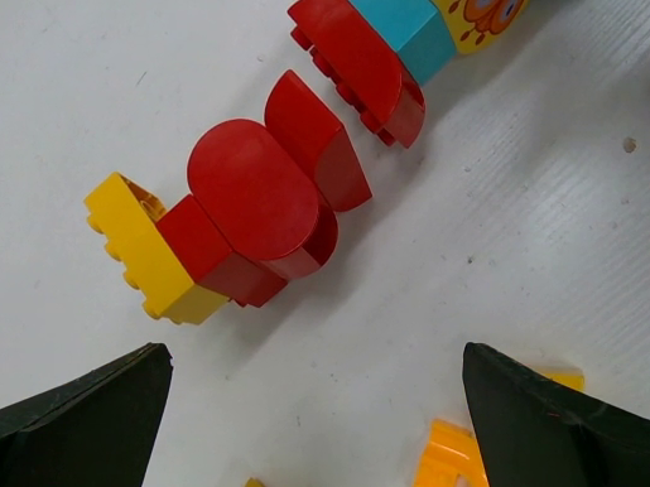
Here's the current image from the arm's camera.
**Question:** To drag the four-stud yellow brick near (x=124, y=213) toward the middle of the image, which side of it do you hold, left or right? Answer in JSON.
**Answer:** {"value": "right"}

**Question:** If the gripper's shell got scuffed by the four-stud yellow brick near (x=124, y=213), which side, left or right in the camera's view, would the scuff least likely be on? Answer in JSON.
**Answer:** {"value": "right"}

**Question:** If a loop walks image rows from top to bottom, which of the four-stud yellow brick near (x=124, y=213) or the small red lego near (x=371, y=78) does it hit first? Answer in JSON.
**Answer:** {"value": "the small red lego"}

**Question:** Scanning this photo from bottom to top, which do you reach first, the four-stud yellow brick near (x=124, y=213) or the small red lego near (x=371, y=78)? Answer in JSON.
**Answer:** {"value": "the four-stud yellow brick"}

